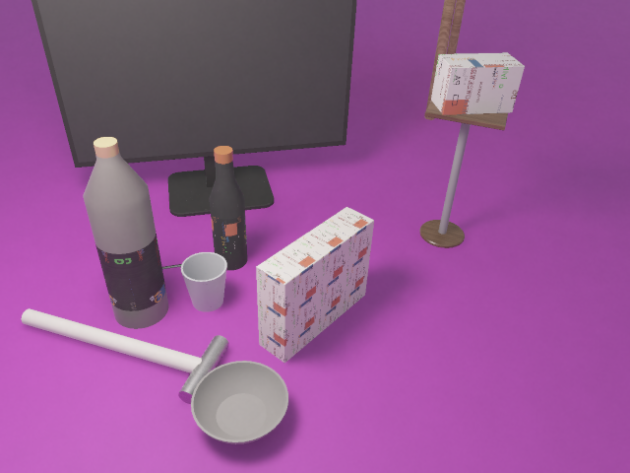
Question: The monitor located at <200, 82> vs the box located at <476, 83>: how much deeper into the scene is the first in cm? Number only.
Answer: 19.0

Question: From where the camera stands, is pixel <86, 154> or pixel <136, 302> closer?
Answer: pixel <136, 302>

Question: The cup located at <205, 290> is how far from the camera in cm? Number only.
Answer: 88.0

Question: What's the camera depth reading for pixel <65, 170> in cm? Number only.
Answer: 126.1

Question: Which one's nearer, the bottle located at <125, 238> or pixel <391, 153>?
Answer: bottle located at <125, 238>

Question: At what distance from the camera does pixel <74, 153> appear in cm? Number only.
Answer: 108.1

